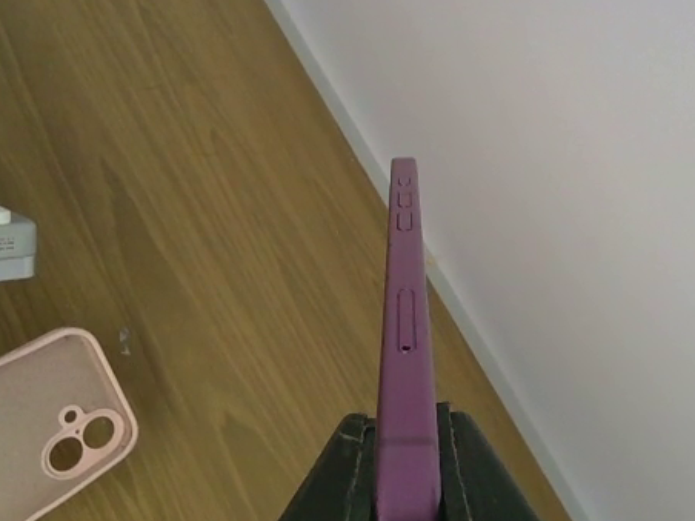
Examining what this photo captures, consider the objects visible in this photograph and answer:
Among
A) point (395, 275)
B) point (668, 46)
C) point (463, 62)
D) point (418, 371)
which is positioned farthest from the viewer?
point (463, 62)

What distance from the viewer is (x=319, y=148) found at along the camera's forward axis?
0.536m

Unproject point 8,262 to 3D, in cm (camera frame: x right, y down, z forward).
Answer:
(-13.8, 0.0, 25.9)

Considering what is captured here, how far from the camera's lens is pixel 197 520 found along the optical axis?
36.6cm

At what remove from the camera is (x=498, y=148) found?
0.478 meters

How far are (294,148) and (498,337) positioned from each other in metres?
0.249

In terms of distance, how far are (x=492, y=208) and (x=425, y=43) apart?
0.150 m

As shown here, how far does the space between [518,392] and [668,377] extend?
14.1cm

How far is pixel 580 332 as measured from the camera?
48.1 centimetres

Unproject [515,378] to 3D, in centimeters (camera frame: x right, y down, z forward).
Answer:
(15.5, 10.9, 54.6)

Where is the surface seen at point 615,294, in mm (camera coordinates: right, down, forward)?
(206, 26, 446)

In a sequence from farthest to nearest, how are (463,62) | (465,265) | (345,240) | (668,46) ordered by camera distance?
(465,265) > (345,240) > (463,62) > (668,46)

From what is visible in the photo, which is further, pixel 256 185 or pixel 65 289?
pixel 256 185

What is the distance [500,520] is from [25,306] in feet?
1.191

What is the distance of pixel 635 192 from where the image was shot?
1.341 ft

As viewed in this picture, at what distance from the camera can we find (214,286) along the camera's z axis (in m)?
0.431

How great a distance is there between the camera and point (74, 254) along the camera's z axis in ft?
1.283

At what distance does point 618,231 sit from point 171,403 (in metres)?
0.330

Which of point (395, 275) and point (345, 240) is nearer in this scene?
point (395, 275)

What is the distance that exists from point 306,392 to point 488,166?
0.232 m

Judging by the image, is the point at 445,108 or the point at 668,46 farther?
the point at 445,108

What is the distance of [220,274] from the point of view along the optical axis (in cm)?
43.8

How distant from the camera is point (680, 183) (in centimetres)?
38.5
